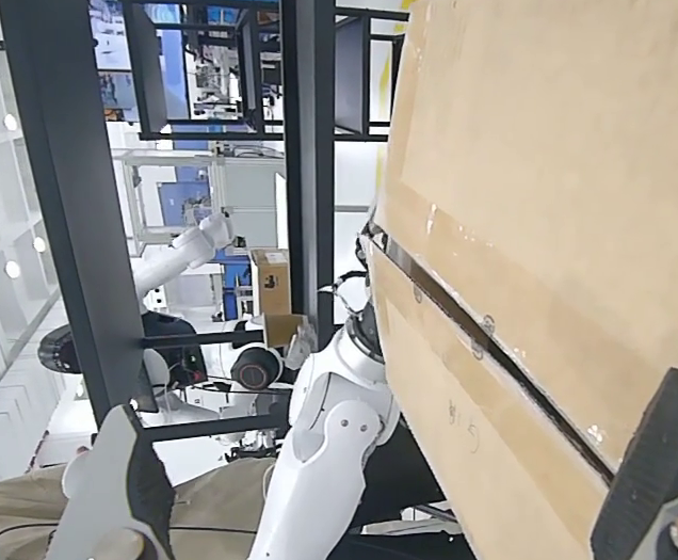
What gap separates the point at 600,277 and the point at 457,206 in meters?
0.093

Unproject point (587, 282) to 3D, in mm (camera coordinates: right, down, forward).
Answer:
(67, 1, 134)

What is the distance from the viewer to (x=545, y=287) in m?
0.154

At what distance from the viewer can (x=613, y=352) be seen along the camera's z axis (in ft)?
0.401

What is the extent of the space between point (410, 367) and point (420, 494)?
70.4 cm

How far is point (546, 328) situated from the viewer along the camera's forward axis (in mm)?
152

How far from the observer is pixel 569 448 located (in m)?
0.140

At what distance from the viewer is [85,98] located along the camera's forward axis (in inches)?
32.00

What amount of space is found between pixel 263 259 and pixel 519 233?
1.685m

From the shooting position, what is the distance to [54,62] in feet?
2.312

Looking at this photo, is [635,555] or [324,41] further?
[324,41]

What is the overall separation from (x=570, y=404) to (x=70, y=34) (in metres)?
0.850

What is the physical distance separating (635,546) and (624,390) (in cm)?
5.6

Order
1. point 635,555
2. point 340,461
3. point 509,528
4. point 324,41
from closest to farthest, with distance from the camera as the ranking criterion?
point 635,555
point 509,528
point 340,461
point 324,41

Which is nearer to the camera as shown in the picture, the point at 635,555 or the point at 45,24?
the point at 635,555

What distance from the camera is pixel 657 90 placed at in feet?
0.365

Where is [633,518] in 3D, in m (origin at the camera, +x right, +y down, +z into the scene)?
(0.047, 0.039, 0.074)

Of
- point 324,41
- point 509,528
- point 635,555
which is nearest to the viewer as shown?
point 635,555

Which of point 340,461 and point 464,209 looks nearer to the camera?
point 464,209

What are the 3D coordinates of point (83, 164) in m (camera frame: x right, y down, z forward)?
(-0.345, -0.151, 0.777)

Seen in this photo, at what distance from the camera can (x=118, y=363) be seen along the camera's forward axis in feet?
2.739

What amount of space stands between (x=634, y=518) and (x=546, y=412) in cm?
8.1

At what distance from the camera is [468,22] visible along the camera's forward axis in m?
0.208
